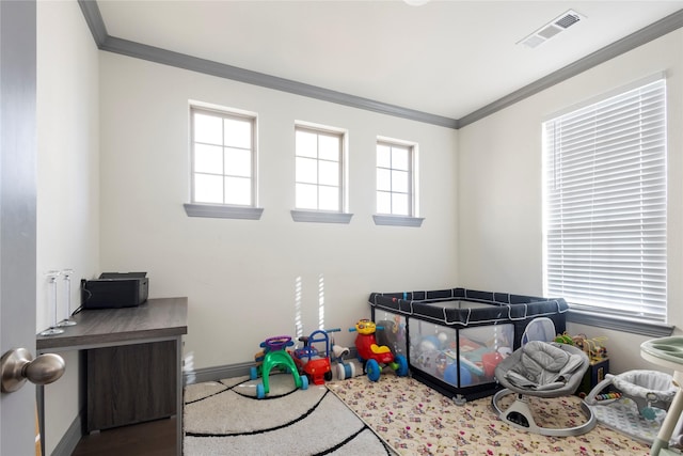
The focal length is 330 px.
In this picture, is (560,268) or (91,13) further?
(560,268)

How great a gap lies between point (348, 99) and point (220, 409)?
295 centimetres

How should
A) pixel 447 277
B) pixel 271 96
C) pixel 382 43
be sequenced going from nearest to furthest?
pixel 382 43 < pixel 271 96 < pixel 447 277

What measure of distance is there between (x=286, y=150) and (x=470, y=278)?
2.55m

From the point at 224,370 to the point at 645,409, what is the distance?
300 centimetres

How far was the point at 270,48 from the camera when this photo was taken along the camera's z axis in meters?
2.65

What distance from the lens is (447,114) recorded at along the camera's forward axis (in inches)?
155

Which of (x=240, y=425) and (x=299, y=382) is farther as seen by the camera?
(x=299, y=382)

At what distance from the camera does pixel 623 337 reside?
2.52m

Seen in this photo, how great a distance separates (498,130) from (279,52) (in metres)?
2.41

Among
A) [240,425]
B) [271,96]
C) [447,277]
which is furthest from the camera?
[447,277]

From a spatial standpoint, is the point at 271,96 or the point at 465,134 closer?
the point at 271,96

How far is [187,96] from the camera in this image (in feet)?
9.05

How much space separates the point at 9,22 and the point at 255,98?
2.69 meters

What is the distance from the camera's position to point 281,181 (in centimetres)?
308

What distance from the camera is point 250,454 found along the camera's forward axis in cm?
181

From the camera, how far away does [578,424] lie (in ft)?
7.00

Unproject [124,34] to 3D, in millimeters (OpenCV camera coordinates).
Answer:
(-1620, -1441, 2465)

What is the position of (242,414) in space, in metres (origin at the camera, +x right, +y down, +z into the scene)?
(-0.66, 1.26, 2.22)

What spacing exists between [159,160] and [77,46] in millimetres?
870

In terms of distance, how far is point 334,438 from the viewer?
77.2 inches

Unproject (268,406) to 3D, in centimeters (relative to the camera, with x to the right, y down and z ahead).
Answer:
(-52, 126, 233)

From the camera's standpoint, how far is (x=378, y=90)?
3.32m
